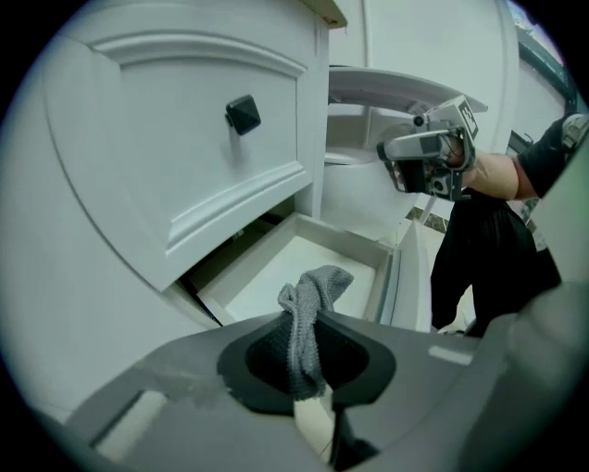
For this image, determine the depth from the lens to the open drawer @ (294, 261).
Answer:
0.295 m
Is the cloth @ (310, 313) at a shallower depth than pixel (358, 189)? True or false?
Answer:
true
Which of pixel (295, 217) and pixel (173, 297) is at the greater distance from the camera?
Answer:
pixel (295, 217)
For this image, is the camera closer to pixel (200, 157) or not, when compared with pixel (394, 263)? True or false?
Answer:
true
